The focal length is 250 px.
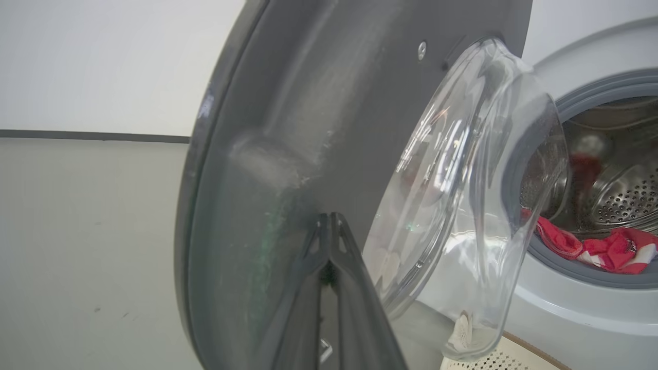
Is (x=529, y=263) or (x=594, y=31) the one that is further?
(x=529, y=263)

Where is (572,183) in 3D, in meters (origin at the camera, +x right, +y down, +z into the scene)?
(0.676, -0.041, 0.669)

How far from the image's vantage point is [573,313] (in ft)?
1.48

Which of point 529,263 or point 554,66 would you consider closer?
point 554,66

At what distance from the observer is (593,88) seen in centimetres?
34.1

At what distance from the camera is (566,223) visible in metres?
0.69

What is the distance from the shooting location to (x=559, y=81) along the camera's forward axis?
0.36m

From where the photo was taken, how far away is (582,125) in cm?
61.8

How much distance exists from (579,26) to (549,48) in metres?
0.04

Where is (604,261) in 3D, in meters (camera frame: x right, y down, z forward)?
(0.495, 0.114, 0.425)

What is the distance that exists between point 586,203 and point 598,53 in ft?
1.69

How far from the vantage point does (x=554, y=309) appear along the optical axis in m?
0.47

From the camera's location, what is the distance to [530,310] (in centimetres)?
48.8

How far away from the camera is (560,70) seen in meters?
0.36

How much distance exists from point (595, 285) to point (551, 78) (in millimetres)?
370

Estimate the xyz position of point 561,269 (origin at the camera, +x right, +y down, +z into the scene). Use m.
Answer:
(0.428, 0.131, 0.446)

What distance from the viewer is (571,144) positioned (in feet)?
2.12

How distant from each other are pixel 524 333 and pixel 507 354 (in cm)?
6.0

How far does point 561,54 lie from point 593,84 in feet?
0.21

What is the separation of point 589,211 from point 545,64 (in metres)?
0.54
